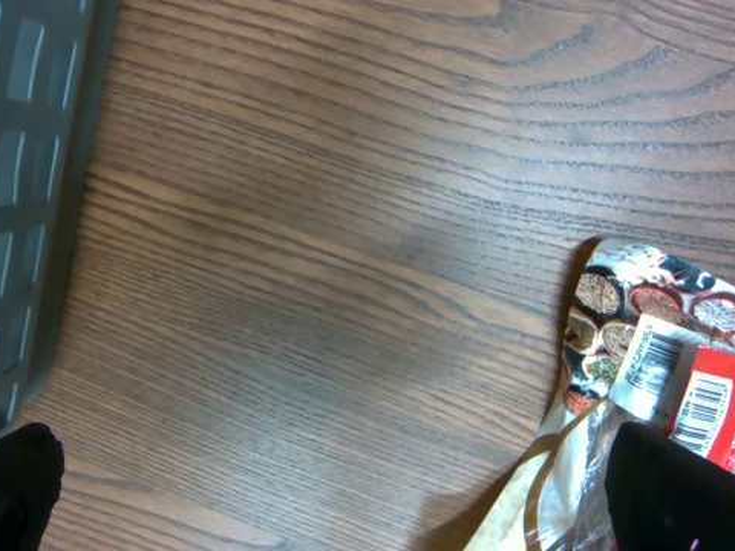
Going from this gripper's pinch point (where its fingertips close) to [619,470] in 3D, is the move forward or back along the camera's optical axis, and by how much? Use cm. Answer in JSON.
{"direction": "back", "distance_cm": 2.1}

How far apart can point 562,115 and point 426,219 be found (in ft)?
0.239

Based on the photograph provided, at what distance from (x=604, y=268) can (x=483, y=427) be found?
0.094m

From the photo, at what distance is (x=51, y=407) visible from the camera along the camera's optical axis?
0.843 ft

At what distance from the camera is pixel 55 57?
17.6 cm

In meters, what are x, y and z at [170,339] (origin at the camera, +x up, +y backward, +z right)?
(-0.033, -0.247, -0.101)

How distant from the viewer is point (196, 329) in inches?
9.65

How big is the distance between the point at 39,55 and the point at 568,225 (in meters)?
0.223

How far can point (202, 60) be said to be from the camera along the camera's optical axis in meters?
0.222

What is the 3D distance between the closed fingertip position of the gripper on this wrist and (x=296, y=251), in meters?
0.151

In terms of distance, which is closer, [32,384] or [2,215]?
[2,215]

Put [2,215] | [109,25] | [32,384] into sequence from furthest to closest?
1. [32,384]
2. [109,25]
3. [2,215]

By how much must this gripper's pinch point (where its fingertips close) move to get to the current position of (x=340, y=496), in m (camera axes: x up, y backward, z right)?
(-0.082, -0.164, -0.005)

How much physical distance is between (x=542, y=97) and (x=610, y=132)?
33mm

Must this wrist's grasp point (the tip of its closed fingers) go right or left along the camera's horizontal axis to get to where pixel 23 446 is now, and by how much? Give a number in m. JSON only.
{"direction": "left", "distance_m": 0.052}

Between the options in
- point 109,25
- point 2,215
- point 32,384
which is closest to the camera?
point 2,215

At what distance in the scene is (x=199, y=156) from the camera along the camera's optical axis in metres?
0.230

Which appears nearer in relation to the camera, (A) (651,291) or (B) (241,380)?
(A) (651,291)

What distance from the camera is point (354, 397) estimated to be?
0.249 meters

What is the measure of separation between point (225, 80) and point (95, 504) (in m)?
0.241

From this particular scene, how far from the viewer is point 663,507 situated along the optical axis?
64 millimetres

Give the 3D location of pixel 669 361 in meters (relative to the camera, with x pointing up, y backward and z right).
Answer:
(-0.035, -0.210, 0.121)

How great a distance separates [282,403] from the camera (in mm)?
251

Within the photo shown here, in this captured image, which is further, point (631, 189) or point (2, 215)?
point (631, 189)

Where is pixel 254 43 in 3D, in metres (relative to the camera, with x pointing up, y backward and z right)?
(0.105, -0.221, -0.051)

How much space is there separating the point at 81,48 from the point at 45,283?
107 millimetres

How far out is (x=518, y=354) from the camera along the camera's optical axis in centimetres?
24.2
